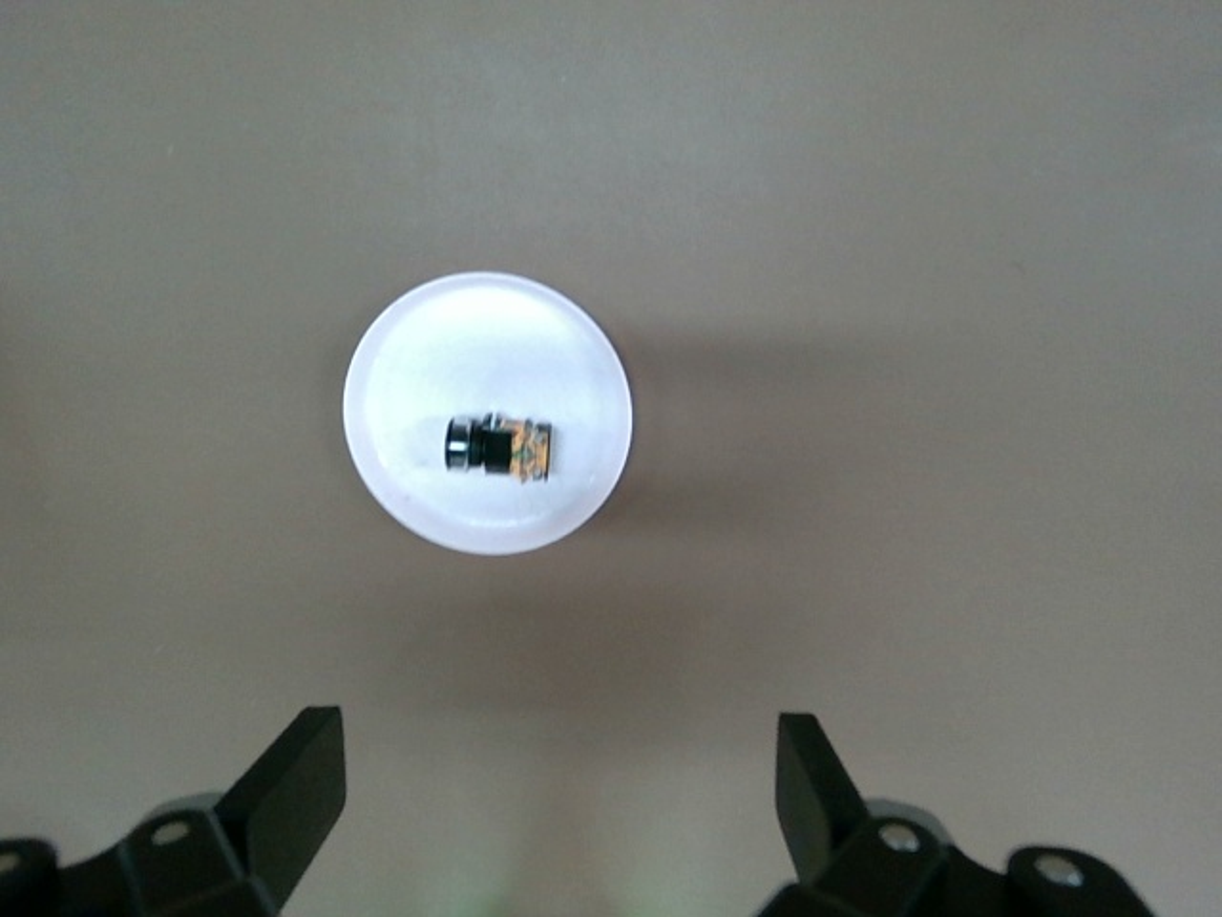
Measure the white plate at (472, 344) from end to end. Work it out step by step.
True span ≈ 18.5 cm
Opposite edges: (344, 413), (631, 413)
Apparent span = 631 - 344 = 287 px
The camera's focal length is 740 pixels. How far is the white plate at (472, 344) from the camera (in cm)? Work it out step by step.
Depth = focal length * true span / apparent span = 740 * 18.5 / 287 = 47.7 cm
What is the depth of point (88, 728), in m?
0.562
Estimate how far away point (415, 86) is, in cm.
43.4
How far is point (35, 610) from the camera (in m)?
0.531
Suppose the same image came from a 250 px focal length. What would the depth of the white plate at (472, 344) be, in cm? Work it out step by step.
Depth = focal length * true span / apparent span = 250 * 18.5 / 287 = 16.1 cm
